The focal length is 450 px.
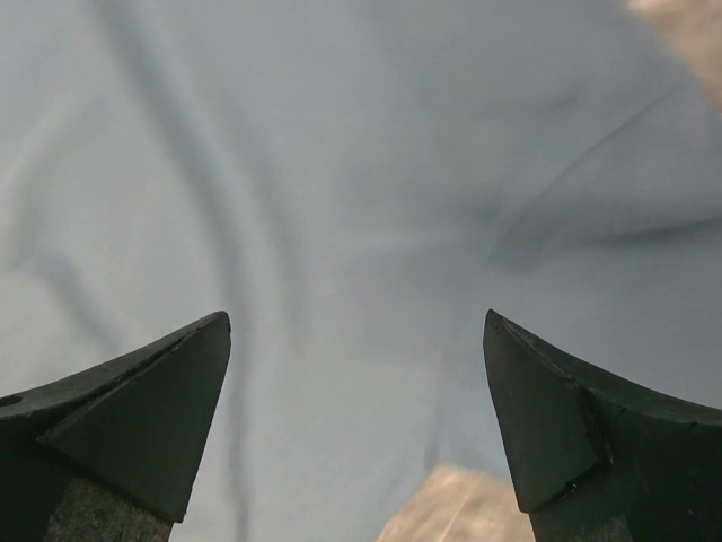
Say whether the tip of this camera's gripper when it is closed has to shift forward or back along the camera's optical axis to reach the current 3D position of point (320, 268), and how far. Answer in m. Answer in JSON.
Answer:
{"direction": "forward", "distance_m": 0.081}

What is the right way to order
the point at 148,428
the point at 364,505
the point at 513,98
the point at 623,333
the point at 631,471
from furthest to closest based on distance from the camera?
the point at 364,505 → the point at 623,333 → the point at 513,98 → the point at 148,428 → the point at 631,471

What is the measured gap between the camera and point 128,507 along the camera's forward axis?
0.088m

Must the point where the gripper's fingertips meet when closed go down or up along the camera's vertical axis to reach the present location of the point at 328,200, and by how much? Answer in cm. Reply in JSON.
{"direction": "up", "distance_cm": 5.2}

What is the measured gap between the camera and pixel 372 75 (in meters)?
0.200

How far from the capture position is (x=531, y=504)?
0.338 feet

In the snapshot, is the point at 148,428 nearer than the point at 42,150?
Yes

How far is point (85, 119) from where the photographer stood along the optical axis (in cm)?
22.6

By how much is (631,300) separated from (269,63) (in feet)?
0.673

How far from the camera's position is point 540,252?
211 mm

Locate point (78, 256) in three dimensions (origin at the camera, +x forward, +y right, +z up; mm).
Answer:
(249, -166, 7)

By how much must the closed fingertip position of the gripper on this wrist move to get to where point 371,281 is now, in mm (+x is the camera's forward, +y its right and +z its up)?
(79, 6, 12)

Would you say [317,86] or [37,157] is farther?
[37,157]

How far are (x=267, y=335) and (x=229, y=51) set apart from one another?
0.475ft

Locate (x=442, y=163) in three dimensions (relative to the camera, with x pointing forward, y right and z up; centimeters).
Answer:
(20.6, 3.4, 4.9)

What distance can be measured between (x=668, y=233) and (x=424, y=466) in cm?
17.6

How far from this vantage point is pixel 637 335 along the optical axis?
0.216 m

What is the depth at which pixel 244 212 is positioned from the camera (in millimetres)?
227

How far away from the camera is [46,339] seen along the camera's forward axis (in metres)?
0.270

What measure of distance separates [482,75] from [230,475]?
0.885 feet

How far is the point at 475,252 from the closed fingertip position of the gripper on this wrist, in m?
0.091

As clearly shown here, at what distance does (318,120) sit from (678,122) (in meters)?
0.158

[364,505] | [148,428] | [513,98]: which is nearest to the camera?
[148,428]

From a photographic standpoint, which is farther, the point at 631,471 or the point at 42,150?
the point at 42,150

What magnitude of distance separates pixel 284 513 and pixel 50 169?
244 millimetres

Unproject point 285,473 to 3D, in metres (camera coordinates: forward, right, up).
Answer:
(0.272, -0.052, -0.126)

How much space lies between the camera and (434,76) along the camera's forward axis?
196 mm
